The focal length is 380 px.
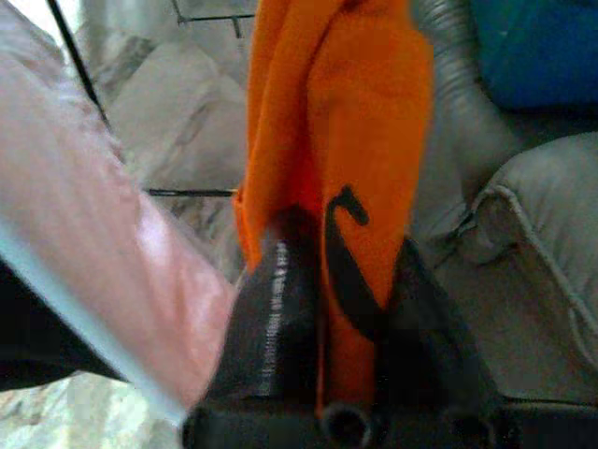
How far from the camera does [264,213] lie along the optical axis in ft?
0.293

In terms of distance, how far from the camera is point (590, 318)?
249 millimetres

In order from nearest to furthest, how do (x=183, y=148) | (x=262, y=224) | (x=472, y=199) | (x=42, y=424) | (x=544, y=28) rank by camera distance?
(x=262, y=224), (x=544, y=28), (x=472, y=199), (x=42, y=424), (x=183, y=148)

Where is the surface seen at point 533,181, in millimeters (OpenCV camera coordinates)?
(192, -30, 309)

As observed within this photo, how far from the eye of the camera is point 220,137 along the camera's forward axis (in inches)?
38.63

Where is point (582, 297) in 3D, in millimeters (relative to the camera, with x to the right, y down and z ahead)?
(192, 54, 255)

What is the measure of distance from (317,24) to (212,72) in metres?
1.104

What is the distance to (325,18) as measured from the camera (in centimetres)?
6.6

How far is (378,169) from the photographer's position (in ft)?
0.198

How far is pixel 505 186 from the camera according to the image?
330 mm

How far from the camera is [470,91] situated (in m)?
0.444

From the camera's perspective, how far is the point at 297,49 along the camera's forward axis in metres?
0.069

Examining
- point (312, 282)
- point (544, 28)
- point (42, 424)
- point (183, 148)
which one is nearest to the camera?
point (312, 282)

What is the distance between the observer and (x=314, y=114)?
6.8 cm

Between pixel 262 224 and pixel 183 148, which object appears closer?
pixel 262 224

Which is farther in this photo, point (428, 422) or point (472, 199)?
point (472, 199)

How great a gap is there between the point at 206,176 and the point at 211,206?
8.0cm

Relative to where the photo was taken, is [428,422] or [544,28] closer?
[428,422]

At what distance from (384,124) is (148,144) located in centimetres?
101.5

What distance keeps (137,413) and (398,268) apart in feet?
2.583

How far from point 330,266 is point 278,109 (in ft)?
0.114

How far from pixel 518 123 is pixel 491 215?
0.126m

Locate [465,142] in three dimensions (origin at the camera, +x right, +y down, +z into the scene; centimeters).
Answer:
(19.1, -8.6, 43.2)
